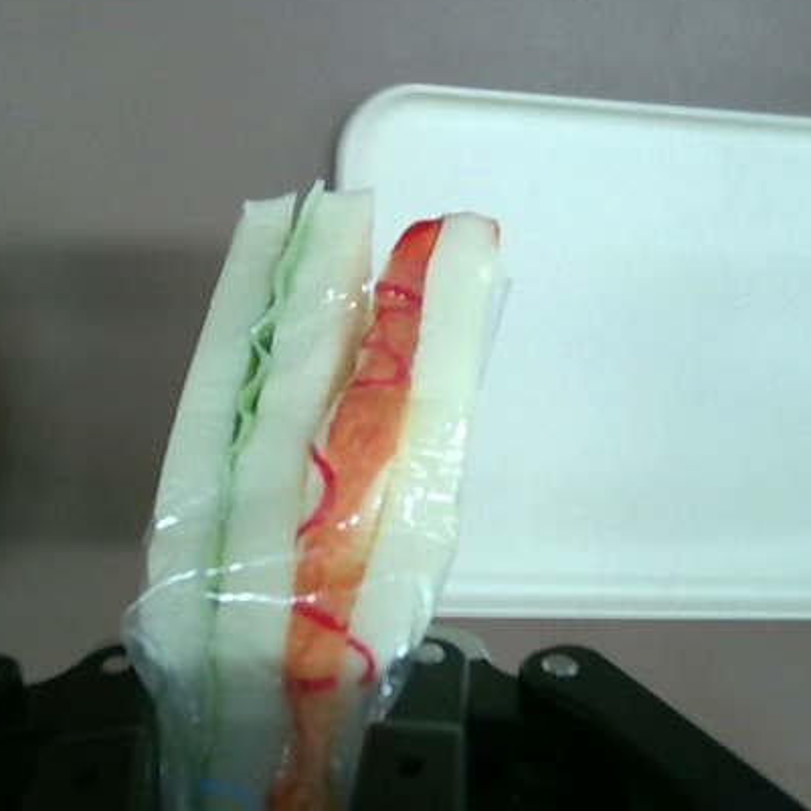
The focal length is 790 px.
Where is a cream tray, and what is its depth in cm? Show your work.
Pixel: (757, 367)
Edge pixels: (685, 617), (690, 109)
Span in pixels = √((690 − 685)² + (617 − 109)²) = 508 px
Physical span ≈ 27.3 cm
Distance = focal length × physical span / span in pixels = 790 × 27.3 / 508 = 42.5 cm
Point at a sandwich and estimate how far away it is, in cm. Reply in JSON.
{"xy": [324, 486], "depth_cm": 11.5}
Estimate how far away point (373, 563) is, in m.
0.110
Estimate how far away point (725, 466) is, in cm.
41.4
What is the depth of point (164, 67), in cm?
34.6
